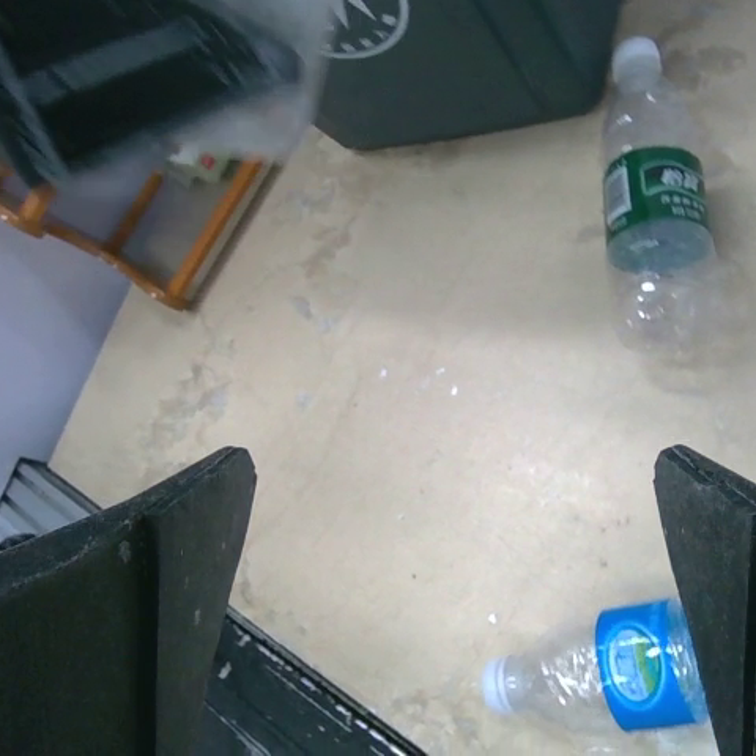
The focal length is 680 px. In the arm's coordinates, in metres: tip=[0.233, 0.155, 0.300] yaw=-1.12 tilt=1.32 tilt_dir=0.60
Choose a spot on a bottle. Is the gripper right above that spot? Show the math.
Bottle: pixel (607, 678)
Where the gripper would land: (725, 580)
Offset right in the image ~ -0.053 m
Offset up in the image ~ -0.049 m
Image right, in the arm's axes = (cos(yaw), sin(yaw)) = (cos(-1.12), sin(-1.12)) = (0.436, -0.900)
Image up, in the arm's axes = (-sin(yaw), cos(yaw)) = (0.900, 0.436)
Move = offset right * image right + offset up * image up = -0.053 * (0.436, -0.900) + (-0.049) * (0.900, 0.436) = (-0.067, 0.026) m
Goal = tip + move = (0.233, 0.155) + (-0.067, 0.026) = (0.166, 0.181) m
Length of the move = sqrt((-0.067)**2 + 0.026**2) = 0.072 m
Lined up (within 0.02 m)? 0.072 >= 0.02, so no
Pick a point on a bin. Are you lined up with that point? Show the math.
Bin: pixel (449, 70)
Where the gripper would land: (725, 580)
Offset right in the image ~ -0.115 m
Offset up in the image ~ 0.349 m
Image right, in the arm's axes = (cos(yaw), sin(yaw)) = (cos(-1.12), sin(-1.12)) = (0.436, -0.900)
Image up, in the arm's axes = (-sin(yaw), cos(yaw)) = (0.900, 0.436)
Move = offset right * image right + offset up * image up = -0.115 * (0.436, -0.900) + 0.349 * (0.900, 0.436) = (0.264, 0.256) m
Goal = tip + move = (0.233, 0.155) + (0.264, 0.256) = (0.497, 0.411) m
Length of the move = sqrt(0.264**2 + 0.256**2) = 0.368 m
Lined up (within 0.02 m)? 0.368 >= 0.02, so no
